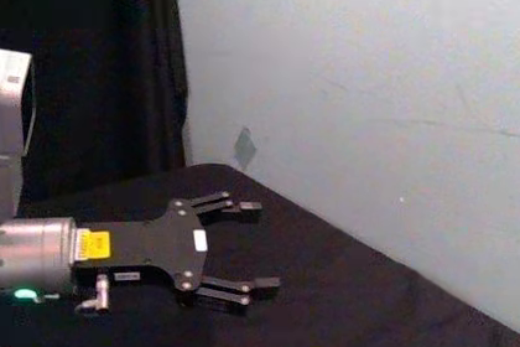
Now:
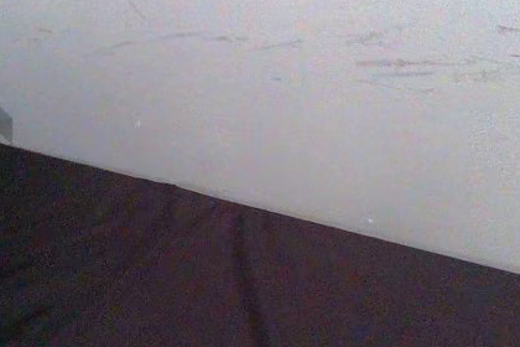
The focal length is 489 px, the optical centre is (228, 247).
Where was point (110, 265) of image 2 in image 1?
[345, 335]
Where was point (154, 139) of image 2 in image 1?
[412, 219]
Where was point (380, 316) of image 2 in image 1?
out of view
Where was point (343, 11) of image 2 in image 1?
out of view
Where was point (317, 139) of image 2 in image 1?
out of view
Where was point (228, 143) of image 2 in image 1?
[509, 253]
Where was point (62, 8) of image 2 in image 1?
[370, 71]
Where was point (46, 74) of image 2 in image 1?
[317, 124]
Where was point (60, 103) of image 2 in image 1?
[318, 153]
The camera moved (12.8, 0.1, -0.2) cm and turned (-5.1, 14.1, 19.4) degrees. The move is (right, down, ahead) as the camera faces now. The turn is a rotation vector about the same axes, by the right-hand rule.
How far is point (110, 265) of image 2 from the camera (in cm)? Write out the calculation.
In image 1: (345, 335)
Lens distortion: small
Corrected for the turn = (345, 335) rotated by (5.1, -14.1, -19.4) degrees = (238, 267)
Shift in x = 238 − 110 = 128 px
Pixels from centre = 238 − 228 = 10 px
Depth = (focal length × move right − pixels from centre × move ahead) / shift = (489 × 12.8 − 10 × (-0.2)) / 128 = (6259.2 − (-2)) / 128 = 6261.2 / 128 = 48.9 cm
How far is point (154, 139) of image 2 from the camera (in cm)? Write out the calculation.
In image 1: (412, 219)
Lens distortion: small
Corrected for the turn = (412, 219) rotated by (5.1, -14.1, -19.4) degrees = (262, 141)
Shift in x = 262 − 154 = 108 px
Pixels from centre = 262 − 228 = 34 px
Depth = (focal length × move right − pixels from centre × move ahead) / shift = (489 × 12.8 − 34 × (-0.2)) / 108 = (6259.2 − (-6.8)) / 108 = 6266 / 108 = 58.0 cm
